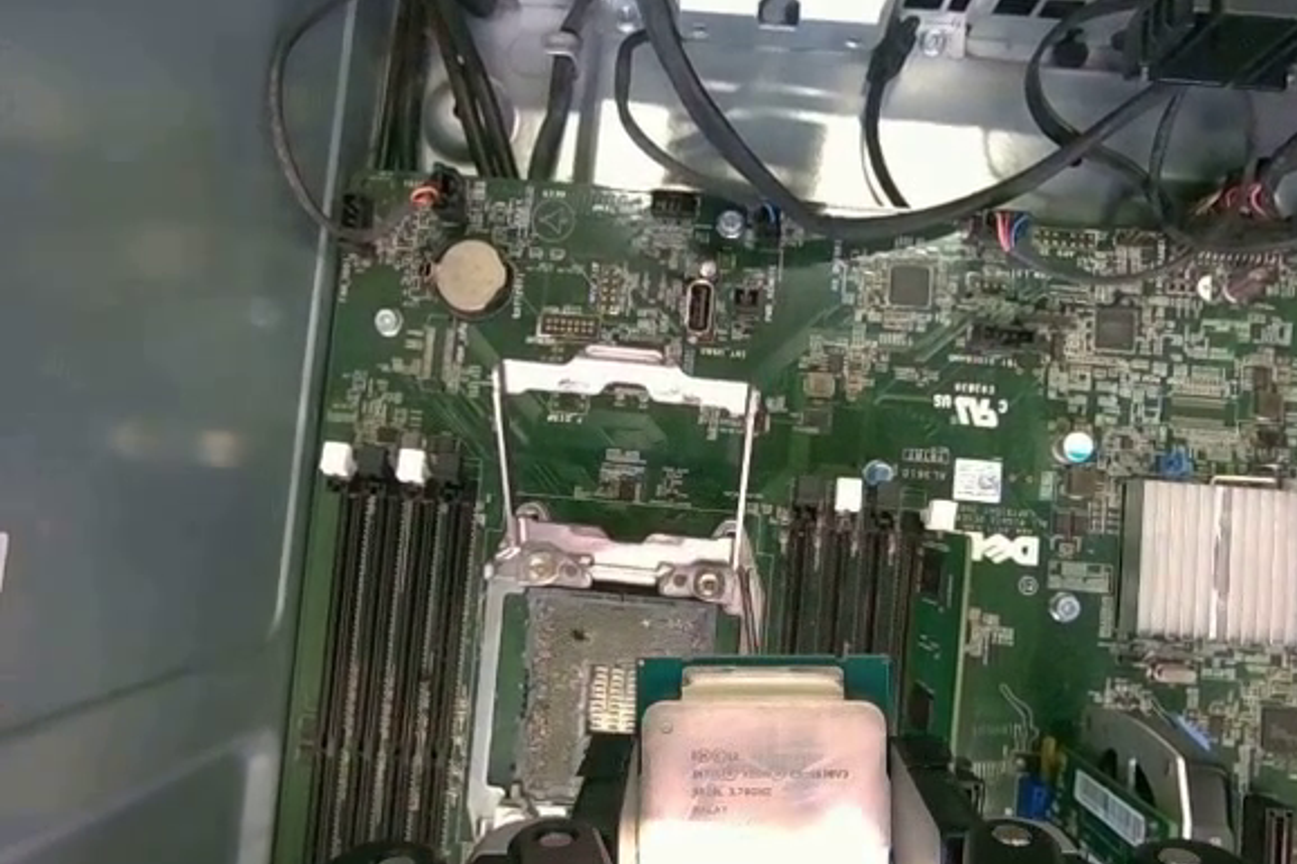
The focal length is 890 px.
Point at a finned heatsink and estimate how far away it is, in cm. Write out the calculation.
Pixel: (1224, 559)
Edges: (1210, 641), (1218, 484)
Span in pixels = √((1218 − 1210)² + (641 − 484)²) = 157 px
Actual span ≈ 4.1 cm
Depth = focal length × actual span ÷ span in pixels = 890 × 4.1 ÷ 157 = 23.2 cm
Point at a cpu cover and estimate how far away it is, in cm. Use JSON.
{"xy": [701, 393], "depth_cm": 24.9}
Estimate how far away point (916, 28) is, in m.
0.26
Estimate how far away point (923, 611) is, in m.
0.23
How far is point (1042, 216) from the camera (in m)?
0.26
